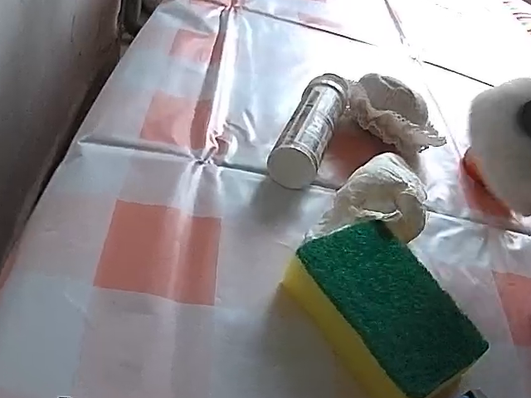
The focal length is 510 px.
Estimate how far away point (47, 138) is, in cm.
69.3
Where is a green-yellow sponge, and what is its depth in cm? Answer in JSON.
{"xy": [377, 305], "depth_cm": 21.9}
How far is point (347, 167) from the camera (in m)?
0.324
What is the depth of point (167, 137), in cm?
29.6
